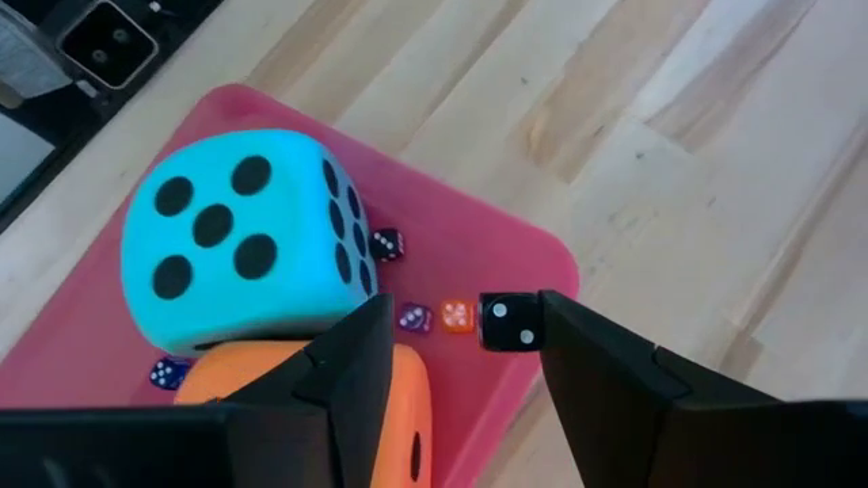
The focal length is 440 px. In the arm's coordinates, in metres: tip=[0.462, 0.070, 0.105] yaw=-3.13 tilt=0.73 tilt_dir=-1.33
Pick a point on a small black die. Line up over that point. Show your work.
Small black die: pixel (510, 311)
Spot straight below the gripper: (473, 318)
Gap right in the picture ≈ 0.009 m
Gap up in the picture ≈ 0.000 m
Picture right, in the arm's axes = (cos(yaw), sin(yaw)) = (cos(-3.13), sin(-3.13)) = (-1.000, -0.012)
Picture up, in the arm's axes = (-sin(yaw), cos(yaw)) = (0.012, -1.000)
Move = gap right * picture right + gap up * picture up = 0.009 * (-1.000, -0.012) + 0.000 * (0.012, -1.000) = (-0.009, 0.000) m
Target = tip + move = (0.462, 0.070) + (-0.009, 0.000) = (0.453, 0.070) m
Length of the move = sqrt((-0.009)^2 + 0.000^2) = 0.009 m
Lined up before the move (within 0.02 m)? 0.009 < 0.02, so yes
